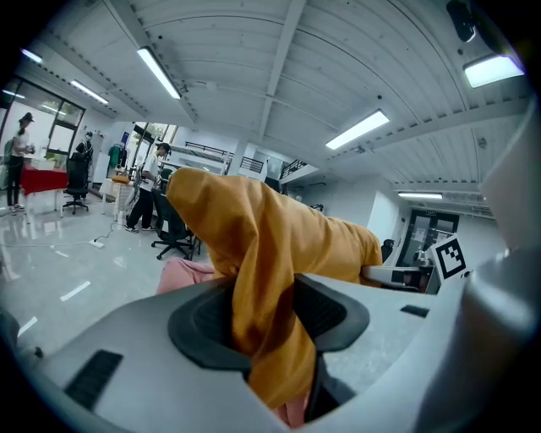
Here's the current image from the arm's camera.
**Tell me the distance from the camera to the point at (218, 103). [metres]**
about 2.07 m

**Which one is deeper in the image, the point at (306, 135) or the point at (299, 121)?**
the point at (306, 135)

**How far apart are the point at (366, 283) and the point at (290, 146) in real space, point to point in metres?**
about 3.67 m

**Can you tell how far the point at (188, 281) is from the camera in metres?**
about 0.33 m

**Guess how far the point at (366, 283) is from the lens. [metres]**
about 0.17 m

**How far does the point at (351, 144) lie from the point of view of this shot in metres?**
about 2.26 m

**Report the point-to-point distance between the point at (351, 144) and the point at (299, 121). [metres]**
about 1.20 m

**Measure the straight-line distance from the point at (188, 281) to the point at (306, 135). [metres]**
about 3.20 m

